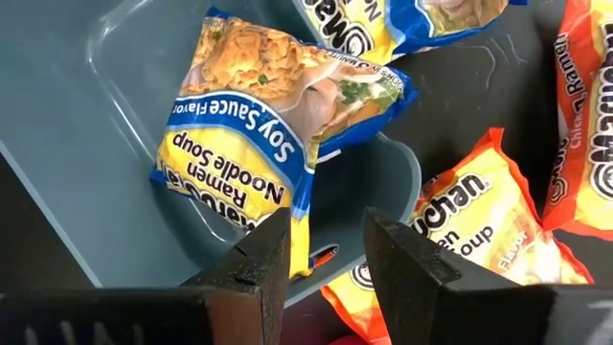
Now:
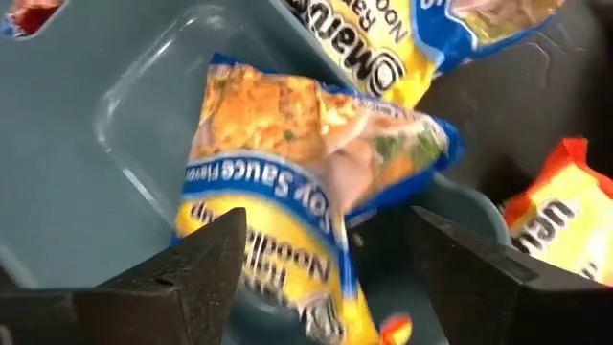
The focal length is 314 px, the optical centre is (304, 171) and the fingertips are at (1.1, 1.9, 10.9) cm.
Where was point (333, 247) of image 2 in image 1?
[286, 175]
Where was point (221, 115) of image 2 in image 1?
[211, 61]
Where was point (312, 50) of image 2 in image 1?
[297, 12]
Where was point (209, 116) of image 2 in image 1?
[201, 62]
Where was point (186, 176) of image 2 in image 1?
[174, 110]
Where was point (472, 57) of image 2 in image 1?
[429, 45]
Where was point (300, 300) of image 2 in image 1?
[254, 219]
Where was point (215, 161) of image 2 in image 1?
[200, 98]
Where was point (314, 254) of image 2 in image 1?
[270, 181]
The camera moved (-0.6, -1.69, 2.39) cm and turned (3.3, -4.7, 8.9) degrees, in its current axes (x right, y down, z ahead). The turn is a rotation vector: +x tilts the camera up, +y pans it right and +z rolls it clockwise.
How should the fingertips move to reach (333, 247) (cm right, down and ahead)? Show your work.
In image 1: (286, 175)
Lens distortion: small
Corrected for the turn = (286, 175) rotated by (-3.3, 4.7, -8.9) degrees = (314, 194)
Parallax in y = 194 − 247 = -53 px
Pixels from centre = 194 − 171 = 23 px
Depth = (focal length × move down − pixels from centre × move ahead) / parallax = (314 × (-1.69) − 23 × 2.39) / (-53) = (-530.66 − 54.97) / (-53) = -585.63 / (-53) = 11.0 cm
Right of the camera = (x − centre x) × depth / focal length = (333 − 304) × 11.0 / 314 = 1.0 cm
Down from the camera = (y − centre y) × depth / focal length = (247 − 171) × 11.0 / 314 = 2.7 cm
Offset = (right, down, depth) − fingertips = (1.0, 2.7, 11.0) − (1.1, 1.9, 10.9) = (-0.1, 0.8, 0.1) cm
Between the fingers? yes
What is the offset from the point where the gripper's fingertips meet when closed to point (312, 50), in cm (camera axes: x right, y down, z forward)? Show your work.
In image 1: (297, 12)
Lens distortion: small
Corrected for the turn = (297, 12) rotated by (-3.3, 4.7, -8.9) degrees = (300, 35)
Parallax in y = 35 − 50 = -15 px
Pixels from centre = 35 − 171 = -136 px
Depth = (focal length × move down − pixels from centre × move ahead) / parallax = (314 × (-1.69) − (-136) × 2.39) / (-15) = (-530.66 − (-325.04)) / (-15) = -205.62 / (-15) = 13.7 cm
Right of the camera = (x − centre x) × depth / focal length = (312 − 304) × 13.7 / 314 = 0.3 cm
Down from the camera = (y − centre y) × depth / focal length = (50 − 171) × 13.7 / 314 = -5.3 cm
Offset = (right, down, depth) − fingertips = (0.3, -5.3, 13.7) − (1.1, 1.9, 10.9) = (-0.8, -7.2, 2.8) cm
Between the fingers? no
